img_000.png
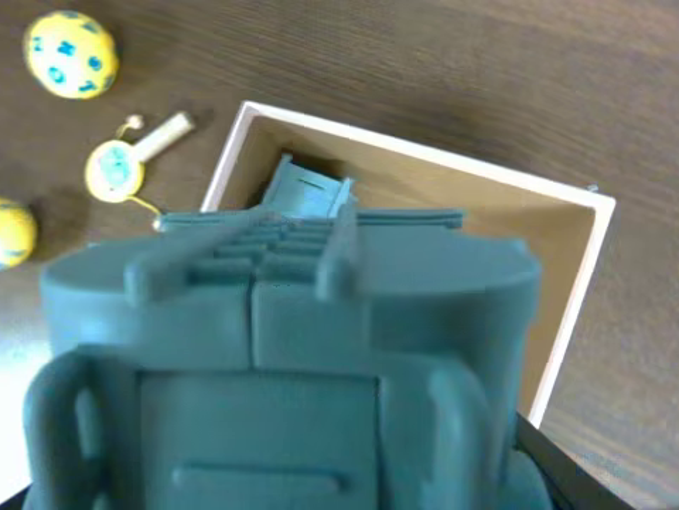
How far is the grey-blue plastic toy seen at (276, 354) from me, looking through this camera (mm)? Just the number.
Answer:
53
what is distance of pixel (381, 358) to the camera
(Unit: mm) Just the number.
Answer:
54
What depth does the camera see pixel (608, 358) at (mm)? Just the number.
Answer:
295
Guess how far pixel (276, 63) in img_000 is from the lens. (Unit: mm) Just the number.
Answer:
364
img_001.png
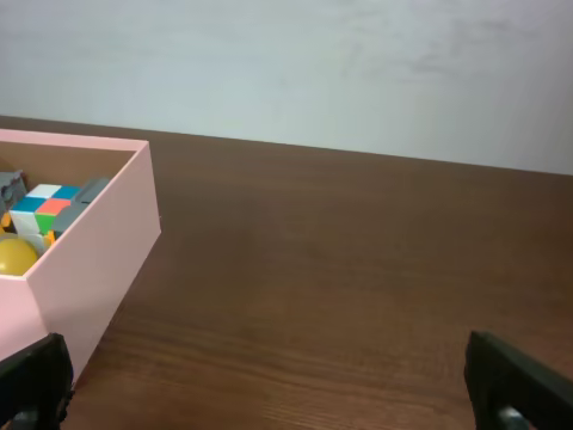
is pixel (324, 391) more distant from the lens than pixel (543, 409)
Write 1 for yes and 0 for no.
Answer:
1
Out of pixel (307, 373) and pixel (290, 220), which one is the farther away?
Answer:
pixel (290, 220)
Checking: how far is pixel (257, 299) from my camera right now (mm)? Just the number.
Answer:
338
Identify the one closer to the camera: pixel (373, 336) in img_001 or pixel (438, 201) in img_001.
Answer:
pixel (373, 336) in img_001
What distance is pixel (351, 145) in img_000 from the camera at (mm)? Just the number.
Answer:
252
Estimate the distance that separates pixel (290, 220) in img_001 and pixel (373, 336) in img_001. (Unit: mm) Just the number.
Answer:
171
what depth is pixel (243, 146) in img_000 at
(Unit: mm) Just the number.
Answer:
253
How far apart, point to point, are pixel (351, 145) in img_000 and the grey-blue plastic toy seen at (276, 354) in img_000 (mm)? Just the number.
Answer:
212
